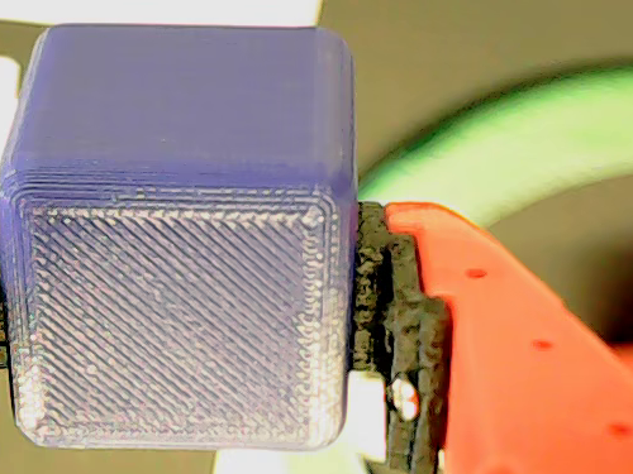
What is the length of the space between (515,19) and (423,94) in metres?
0.014

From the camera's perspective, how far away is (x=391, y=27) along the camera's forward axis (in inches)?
3.63

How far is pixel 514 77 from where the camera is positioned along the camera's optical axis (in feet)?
0.314

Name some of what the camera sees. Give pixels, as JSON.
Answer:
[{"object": "green circle", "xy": [571, 132]}, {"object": "blue cube", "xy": [185, 233]}]

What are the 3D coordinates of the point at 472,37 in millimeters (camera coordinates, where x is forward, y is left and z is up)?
(93, -18, 23)

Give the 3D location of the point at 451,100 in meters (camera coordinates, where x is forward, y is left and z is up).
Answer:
(0.096, -0.016, 0.016)

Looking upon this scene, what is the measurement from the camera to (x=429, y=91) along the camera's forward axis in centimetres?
9.6

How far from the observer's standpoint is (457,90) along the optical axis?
0.314 ft

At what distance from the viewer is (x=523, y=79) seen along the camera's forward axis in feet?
0.314

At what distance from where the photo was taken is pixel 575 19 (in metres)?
0.093

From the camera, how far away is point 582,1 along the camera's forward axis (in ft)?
0.303

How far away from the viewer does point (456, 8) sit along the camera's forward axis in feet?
0.301
